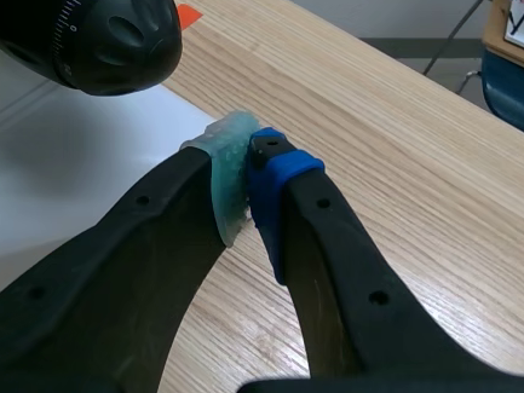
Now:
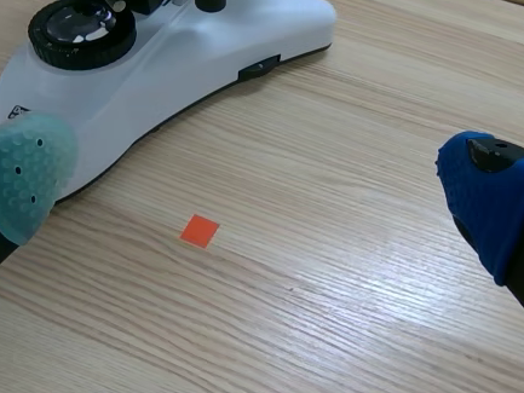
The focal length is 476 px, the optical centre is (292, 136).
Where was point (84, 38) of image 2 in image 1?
out of view
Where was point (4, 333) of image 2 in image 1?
out of view
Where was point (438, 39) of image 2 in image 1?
[441, 220]
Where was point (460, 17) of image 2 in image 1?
[488, 180]
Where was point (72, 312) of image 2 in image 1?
out of view
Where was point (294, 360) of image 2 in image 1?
out of view
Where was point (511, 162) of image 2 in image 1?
on the gripper
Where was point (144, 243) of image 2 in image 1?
out of view
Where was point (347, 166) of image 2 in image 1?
out of view
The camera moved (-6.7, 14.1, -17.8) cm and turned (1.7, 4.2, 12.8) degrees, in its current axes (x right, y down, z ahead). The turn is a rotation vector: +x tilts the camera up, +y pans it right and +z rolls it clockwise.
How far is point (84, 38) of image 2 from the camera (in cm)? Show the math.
Match in image 1: out of view, so can't triangulate
Estimated depth ≈ 28.8 cm
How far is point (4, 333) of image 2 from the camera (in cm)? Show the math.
Match in image 1: out of view, so can't triangulate
Estimated depth ≈ 25.9 cm
